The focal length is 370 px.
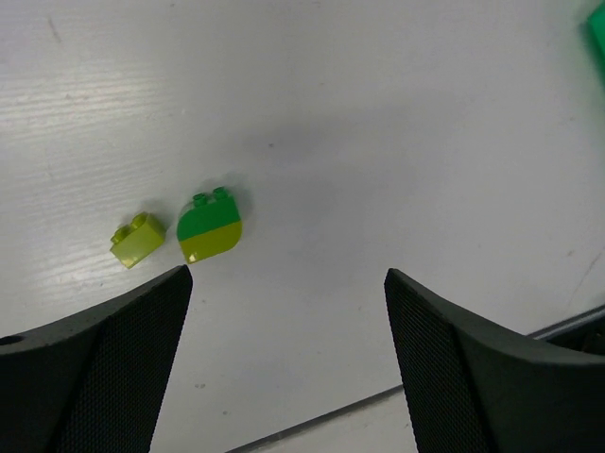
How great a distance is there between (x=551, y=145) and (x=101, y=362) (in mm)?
441

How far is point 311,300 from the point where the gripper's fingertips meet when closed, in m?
0.203

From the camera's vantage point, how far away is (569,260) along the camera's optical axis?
43.2 cm

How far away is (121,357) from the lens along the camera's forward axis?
0.311 ft

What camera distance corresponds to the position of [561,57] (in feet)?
1.166

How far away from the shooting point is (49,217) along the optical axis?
0.264 m

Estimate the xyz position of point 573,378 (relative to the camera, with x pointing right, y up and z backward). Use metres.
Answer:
(0.035, -0.019, -0.047)

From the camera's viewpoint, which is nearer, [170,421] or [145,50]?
[145,50]

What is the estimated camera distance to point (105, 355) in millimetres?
87

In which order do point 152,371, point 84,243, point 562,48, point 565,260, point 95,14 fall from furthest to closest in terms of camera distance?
point 565,260 → point 562,48 → point 84,243 → point 95,14 → point 152,371

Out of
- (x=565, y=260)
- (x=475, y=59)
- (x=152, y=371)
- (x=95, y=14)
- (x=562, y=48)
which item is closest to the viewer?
(x=152, y=371)

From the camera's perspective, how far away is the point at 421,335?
106 millimetres

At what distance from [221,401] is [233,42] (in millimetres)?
310

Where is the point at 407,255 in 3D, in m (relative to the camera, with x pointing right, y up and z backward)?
(0.105, -0.026, -0.364)

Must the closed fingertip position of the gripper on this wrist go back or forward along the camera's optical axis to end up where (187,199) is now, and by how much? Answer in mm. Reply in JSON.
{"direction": "forward", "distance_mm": 140}

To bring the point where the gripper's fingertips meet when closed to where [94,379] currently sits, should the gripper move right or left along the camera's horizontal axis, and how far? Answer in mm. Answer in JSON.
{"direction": "left", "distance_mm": 41}

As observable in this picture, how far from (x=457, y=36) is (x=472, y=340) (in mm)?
323

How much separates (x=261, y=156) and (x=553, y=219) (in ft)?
1.102

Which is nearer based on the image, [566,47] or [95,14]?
[95,14]

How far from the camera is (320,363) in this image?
0.367m

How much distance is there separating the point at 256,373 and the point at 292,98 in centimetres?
24.9

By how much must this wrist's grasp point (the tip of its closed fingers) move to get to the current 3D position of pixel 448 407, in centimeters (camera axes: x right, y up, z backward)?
(4.0, -2.4, 6.3)

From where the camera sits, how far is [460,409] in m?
0.079

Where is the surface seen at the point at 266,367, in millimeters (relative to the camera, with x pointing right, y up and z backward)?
(-33, -132, -350)

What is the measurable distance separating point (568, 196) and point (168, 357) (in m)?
0.449

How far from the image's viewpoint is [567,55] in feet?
1.171

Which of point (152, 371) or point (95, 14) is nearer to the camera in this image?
point (152, 371)
